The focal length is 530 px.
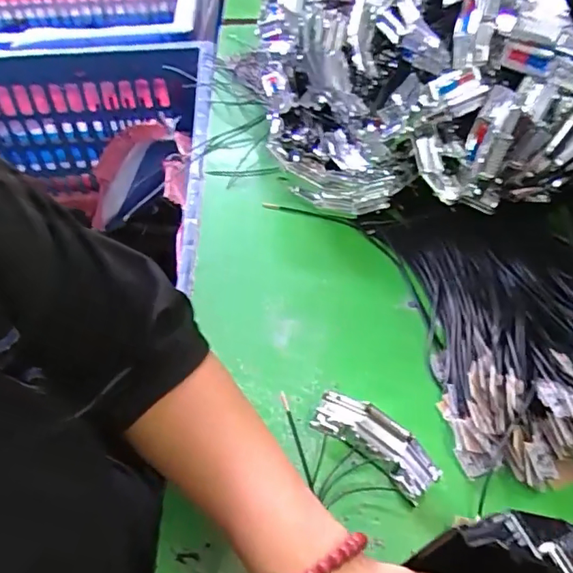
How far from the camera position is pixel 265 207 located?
59.1 cm

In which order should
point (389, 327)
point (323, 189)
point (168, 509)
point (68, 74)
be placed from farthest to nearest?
1. point (68, 74)
2. point (323, 189)
3. point (389, 327)
4. point (168, 509)

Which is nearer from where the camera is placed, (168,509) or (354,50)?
(168,509)

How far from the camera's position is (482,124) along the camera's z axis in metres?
0.46

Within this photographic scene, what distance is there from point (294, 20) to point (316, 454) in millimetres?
422

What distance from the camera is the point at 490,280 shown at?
0.49 meters

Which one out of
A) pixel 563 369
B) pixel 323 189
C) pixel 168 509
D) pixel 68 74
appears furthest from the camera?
pixel 68 74

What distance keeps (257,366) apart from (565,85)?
0.34 m

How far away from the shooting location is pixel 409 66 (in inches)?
18.11

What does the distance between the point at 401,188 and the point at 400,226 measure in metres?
0.04

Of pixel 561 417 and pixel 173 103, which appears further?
pixel 173 103

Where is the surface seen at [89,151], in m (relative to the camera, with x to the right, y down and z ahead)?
(-0.400, -0.275, 1.072)

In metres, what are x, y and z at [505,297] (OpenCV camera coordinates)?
(0.197, 0.010, 0.475)

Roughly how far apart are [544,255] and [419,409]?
0.682ft

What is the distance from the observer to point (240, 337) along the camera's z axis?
1.591 ft

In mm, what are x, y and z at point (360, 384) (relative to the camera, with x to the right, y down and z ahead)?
(63, 83, 449)

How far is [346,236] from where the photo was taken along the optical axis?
56.2cm

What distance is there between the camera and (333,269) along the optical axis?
532 millimetres

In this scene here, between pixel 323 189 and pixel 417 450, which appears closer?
pixel 417 450

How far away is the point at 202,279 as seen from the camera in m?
0.54

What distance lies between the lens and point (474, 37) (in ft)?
1.53

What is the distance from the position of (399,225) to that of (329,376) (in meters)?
0.19

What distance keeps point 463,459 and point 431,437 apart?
2.8 centimetres
